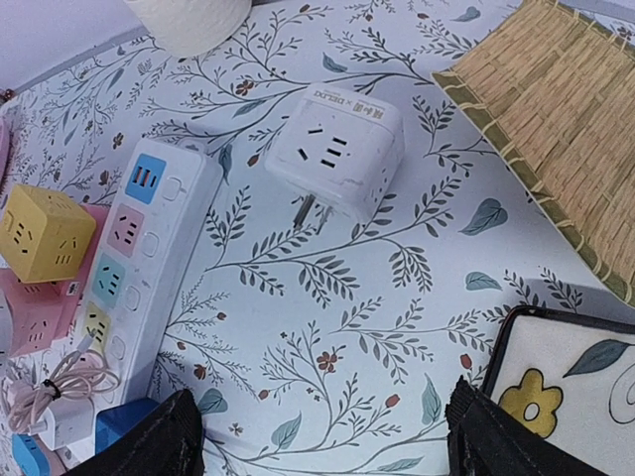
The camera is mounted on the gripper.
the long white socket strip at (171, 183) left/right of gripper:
left
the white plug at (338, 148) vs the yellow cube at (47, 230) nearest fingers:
the white plug
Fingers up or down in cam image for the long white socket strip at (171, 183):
up
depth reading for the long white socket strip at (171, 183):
22 cm
